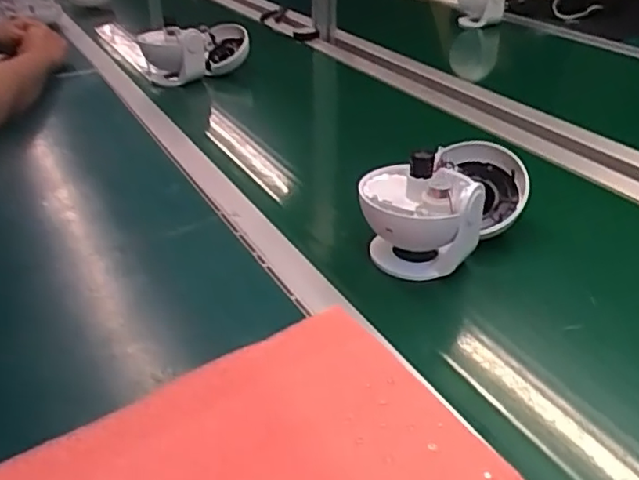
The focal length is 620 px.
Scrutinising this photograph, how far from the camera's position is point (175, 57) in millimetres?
1107

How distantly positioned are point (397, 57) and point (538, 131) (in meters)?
0.425

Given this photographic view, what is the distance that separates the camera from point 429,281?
62.2 cm

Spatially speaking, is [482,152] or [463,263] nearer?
[463,263]

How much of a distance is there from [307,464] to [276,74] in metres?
0.974

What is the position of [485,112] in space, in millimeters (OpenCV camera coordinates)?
(268, -206, 1008)

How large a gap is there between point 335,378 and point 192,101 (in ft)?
2.625

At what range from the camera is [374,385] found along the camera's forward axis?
0.478 meters

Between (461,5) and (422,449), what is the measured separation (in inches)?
55.58

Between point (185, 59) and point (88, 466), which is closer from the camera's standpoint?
point (88, 466)

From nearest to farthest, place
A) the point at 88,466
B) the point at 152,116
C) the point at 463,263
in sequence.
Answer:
1. the point at 88,466
2. the point at 463,263
3. the point at 152,116

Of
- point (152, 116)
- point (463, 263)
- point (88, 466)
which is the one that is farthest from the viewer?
point (152, 116)

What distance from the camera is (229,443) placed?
1.458ft

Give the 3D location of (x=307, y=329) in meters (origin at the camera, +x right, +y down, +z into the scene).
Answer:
(-0.010, 0.077, 0.536)

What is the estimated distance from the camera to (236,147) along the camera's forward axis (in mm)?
1216

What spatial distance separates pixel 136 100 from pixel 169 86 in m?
0.110

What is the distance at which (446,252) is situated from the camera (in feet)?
2.059

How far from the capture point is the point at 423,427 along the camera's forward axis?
1.460 ft

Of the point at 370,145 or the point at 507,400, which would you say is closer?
the point at 507,400

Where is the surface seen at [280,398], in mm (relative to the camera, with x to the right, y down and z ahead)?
(-30, 121, 477)

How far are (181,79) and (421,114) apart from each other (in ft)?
1.432

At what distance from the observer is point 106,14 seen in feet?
5.443

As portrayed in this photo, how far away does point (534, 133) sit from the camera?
927 millimetres
